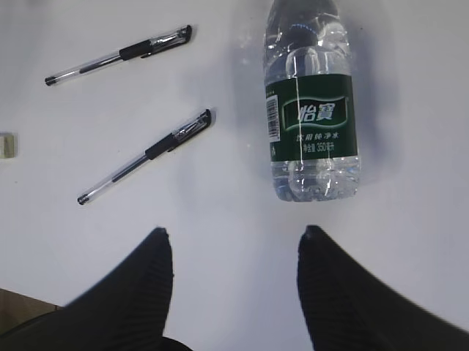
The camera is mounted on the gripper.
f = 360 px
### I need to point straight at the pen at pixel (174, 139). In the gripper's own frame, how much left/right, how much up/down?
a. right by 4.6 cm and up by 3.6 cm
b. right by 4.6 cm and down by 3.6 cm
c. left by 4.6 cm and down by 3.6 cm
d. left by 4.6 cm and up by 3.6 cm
c

